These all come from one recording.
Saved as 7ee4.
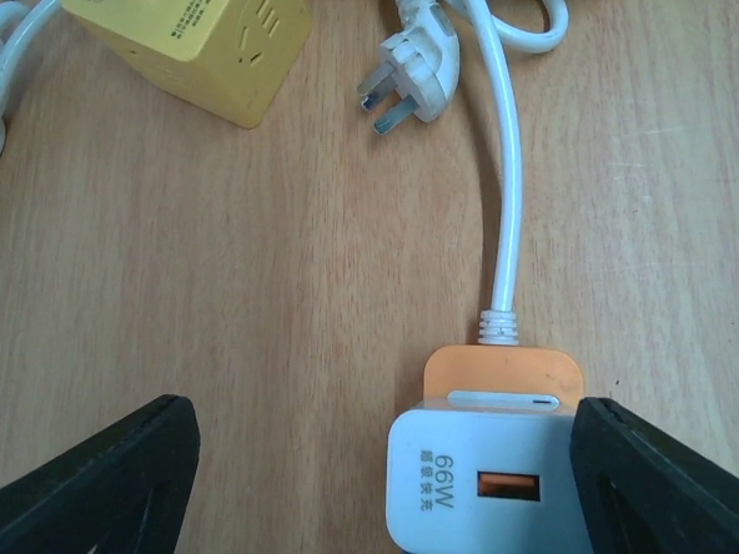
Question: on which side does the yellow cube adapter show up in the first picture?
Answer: left

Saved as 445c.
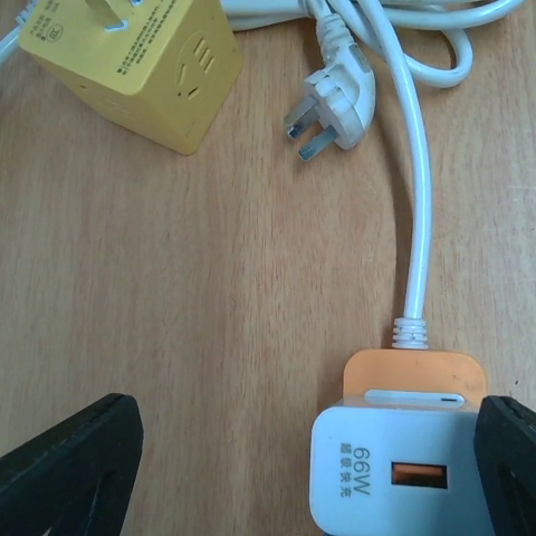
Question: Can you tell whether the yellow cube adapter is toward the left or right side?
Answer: left

